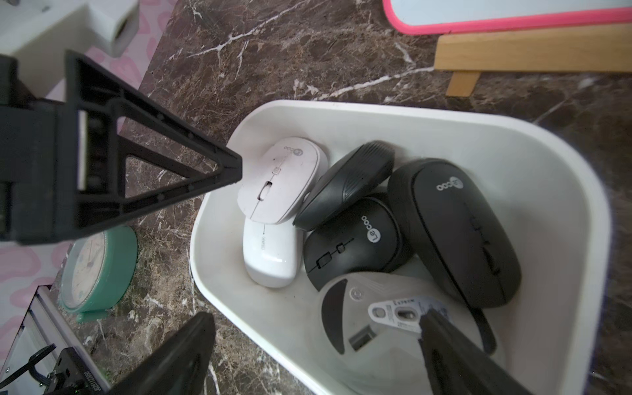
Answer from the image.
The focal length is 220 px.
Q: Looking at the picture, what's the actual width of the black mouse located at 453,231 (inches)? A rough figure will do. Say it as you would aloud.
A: two inches
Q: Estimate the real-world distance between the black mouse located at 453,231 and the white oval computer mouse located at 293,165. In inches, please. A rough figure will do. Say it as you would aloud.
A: five inches
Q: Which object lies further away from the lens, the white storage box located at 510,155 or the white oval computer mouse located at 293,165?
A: the white oval computer mouse
